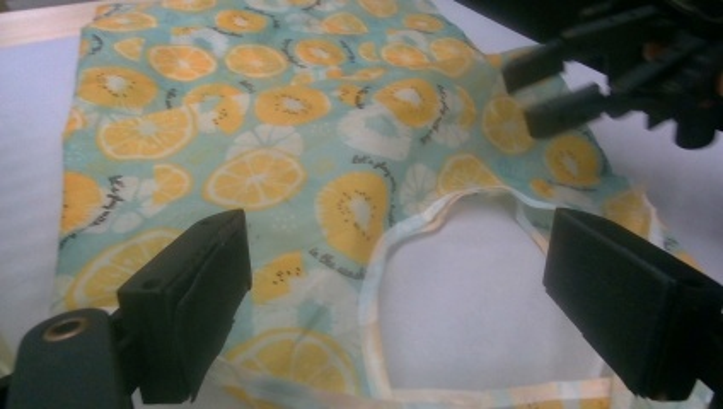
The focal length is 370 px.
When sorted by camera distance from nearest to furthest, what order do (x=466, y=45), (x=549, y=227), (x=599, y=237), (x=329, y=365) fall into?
(x=599, y=237) < (x=329, y=365) < (x=549, y=227) < (x=466, y=45)

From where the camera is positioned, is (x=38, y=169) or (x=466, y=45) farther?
(x=466, y=45)

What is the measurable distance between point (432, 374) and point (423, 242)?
0.246 feet

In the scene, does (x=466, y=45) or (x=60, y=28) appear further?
(x=466, y=45)

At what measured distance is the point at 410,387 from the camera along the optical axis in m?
0.170

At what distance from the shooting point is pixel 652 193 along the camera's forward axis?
301 millimetres

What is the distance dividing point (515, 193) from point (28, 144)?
1.023 feet

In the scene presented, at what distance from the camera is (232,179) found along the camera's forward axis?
0.712 ft

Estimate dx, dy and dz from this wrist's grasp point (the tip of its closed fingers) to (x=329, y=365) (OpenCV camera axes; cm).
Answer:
(-2.4, 6.6, 5.5)

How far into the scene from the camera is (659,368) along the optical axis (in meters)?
0.067

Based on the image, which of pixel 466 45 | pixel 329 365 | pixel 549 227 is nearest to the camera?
pixel 329 365

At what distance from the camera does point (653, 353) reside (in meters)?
0.067

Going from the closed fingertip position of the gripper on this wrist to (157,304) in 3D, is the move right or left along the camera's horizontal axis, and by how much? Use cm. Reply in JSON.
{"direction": "left", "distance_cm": 4.3}

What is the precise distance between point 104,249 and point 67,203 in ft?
0.124

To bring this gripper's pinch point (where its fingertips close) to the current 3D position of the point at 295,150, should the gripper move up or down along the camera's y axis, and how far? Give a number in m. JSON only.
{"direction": "up", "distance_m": 0.042}

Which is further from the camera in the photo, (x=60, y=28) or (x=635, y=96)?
(x=60, y=28)

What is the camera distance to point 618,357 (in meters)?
0.074

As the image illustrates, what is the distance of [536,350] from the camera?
0.194 meters

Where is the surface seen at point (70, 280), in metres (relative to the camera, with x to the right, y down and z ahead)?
(-0.131, 0.034, 0.165)

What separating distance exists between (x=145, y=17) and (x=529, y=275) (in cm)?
37.5

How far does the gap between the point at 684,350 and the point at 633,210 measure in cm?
23.8

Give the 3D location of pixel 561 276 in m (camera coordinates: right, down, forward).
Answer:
(0.050, 0.018, 0.091)

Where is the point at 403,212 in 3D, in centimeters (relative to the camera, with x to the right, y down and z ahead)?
(2.6, 0.5, 23.4)

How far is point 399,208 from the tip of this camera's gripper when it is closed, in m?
0.122

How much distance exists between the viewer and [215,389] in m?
0.152

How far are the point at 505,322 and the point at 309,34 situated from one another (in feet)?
1.024

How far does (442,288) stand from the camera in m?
0.206
